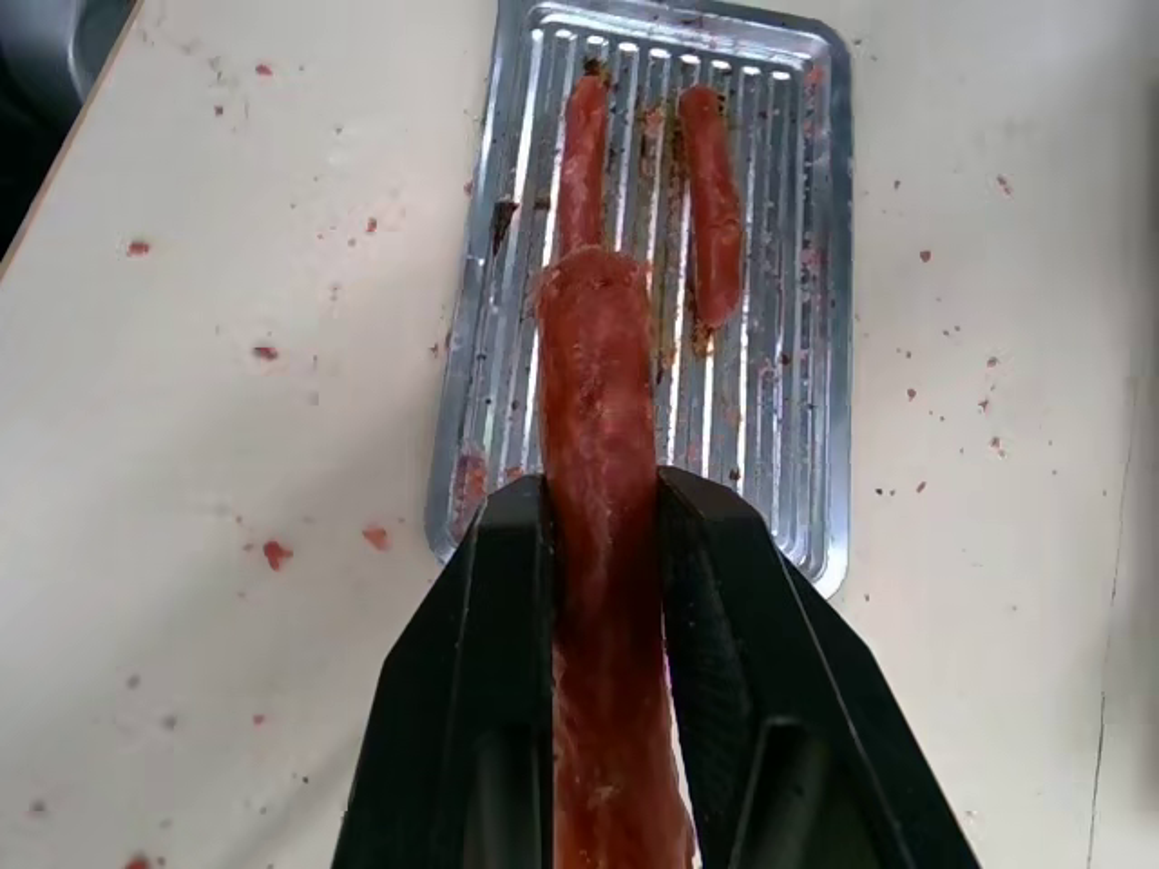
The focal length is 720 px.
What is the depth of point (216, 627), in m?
0.229
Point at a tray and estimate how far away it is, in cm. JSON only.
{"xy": [750, 399], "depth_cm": 25.4}
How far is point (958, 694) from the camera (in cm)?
24.3
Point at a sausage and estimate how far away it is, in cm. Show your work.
Location: (707, 134)
Edge pixels: (692, 208), (737, 204)
Apparent size = √((737 − 692)² + (208 − 204)²) = 45 px
Actual size ≈ 1.6 cm
Distance from the camera = focal length × actual size ÷ apparent size = 720 × 1.6 ÷ 45 = 25.6 cm
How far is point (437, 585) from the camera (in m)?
0.073
